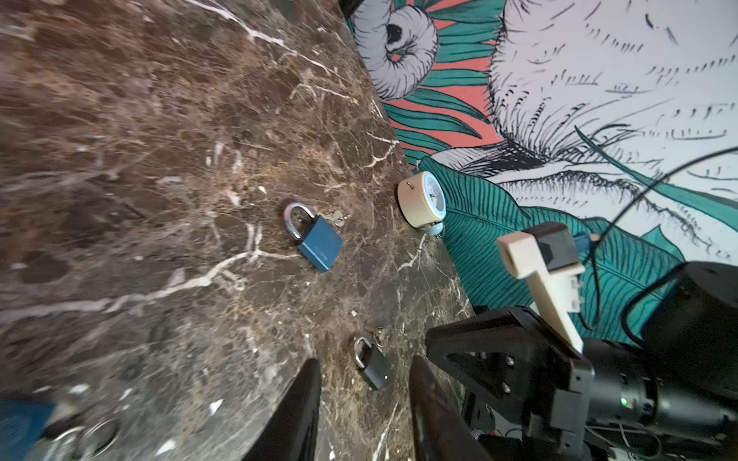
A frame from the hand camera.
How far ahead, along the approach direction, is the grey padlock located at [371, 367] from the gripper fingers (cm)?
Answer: 11.6 cm
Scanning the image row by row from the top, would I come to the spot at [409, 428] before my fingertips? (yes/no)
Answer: No
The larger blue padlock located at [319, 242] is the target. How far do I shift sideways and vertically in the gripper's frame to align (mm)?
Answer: Left: 39 mm, then down: 48 mm
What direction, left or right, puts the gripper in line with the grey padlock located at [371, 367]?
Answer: Right
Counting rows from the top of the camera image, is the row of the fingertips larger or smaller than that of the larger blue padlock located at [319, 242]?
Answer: Larger
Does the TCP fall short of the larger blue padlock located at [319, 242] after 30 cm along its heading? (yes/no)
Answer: No
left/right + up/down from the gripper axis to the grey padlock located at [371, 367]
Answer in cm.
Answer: Right: 1.3 cm, then down: 16.0 cm
